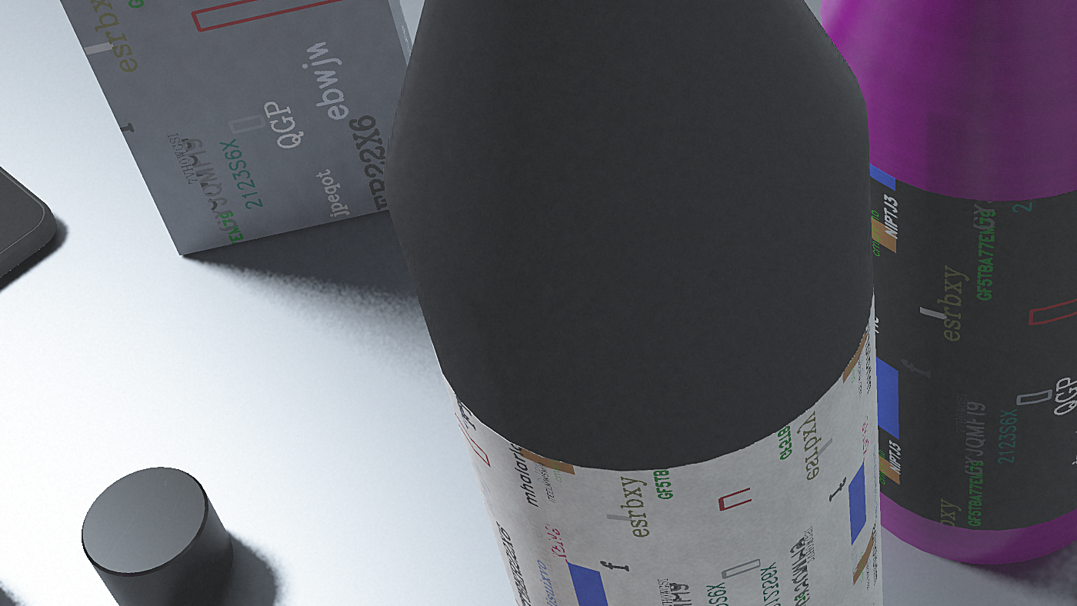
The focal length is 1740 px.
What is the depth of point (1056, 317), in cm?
35.5
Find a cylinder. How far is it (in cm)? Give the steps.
Pixel: (158, 540)
Edge pixels: (99, 574), (216, 513)
Size in pixels = √((216 − 99)² + (574 − 513)²) = 132 px
True size ≈ 3.2 cm
Depth = focal length × true size / size in pixels = 1740 × 3.2 / 132 = 42.2 cm
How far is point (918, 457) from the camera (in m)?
0.40
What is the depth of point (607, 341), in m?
0.25
